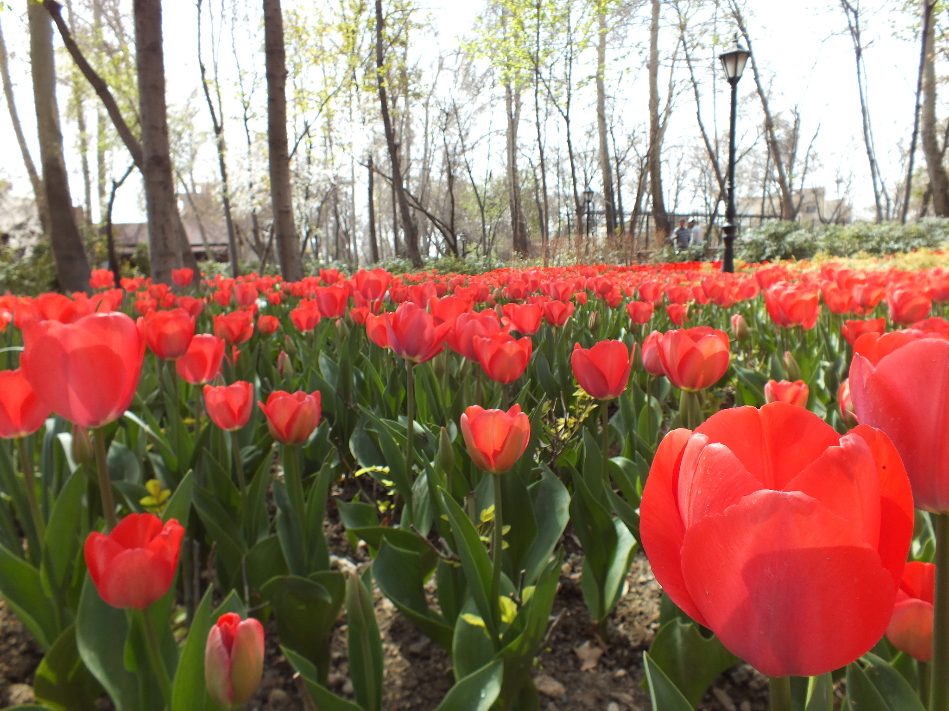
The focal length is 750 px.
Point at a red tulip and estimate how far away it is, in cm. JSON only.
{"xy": [780, 534], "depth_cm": 17.5}
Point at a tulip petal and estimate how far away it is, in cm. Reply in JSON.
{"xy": [773, 582], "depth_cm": 18.1}
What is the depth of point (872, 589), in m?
0.172
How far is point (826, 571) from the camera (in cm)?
17.4
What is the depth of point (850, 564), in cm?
17.2
